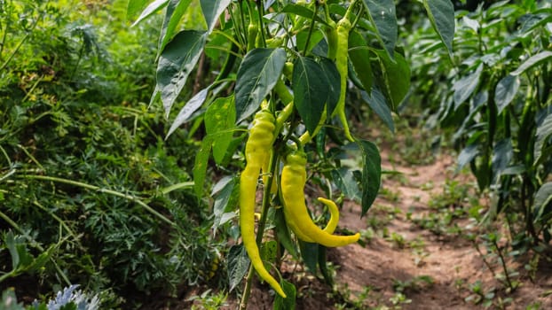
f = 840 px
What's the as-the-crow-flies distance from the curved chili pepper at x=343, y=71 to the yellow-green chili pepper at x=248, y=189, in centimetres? The vector from the curved chili pepper at x=343, y=71 to the yellow-green chili pepper at x=248, y=189 has a length of 15.0 cm.
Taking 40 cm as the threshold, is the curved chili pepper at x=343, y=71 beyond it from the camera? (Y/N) Y.
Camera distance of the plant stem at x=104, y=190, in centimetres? The distance between the lens and the plant stem at x=104, y=190 is 113.8 cm.
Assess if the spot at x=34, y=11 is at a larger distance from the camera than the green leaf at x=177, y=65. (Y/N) Y.
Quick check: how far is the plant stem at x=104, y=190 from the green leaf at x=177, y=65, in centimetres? The distance separating the plant stem at x=104, y=190 and the green leaf at x=177, y=65 is roughly 37.1 cm.
